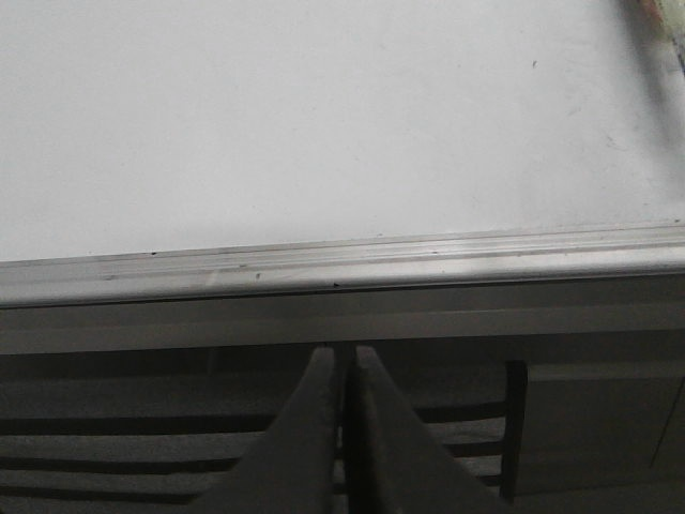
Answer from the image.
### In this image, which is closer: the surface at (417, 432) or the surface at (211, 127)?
the surface at (417, 432)

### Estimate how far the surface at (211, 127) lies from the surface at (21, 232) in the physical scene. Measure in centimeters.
~10.7 centimetres

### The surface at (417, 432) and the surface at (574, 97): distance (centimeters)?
~18.6 centimetres

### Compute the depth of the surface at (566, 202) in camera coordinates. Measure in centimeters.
~22.2 centimetres

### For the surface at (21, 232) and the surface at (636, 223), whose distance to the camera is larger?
the surface at (21, 232)

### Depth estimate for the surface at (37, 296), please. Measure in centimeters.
~25.2 centimetres

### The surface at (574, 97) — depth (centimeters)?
~22.2 centimetres

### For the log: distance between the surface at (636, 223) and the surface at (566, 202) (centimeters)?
~2.8 centimetres

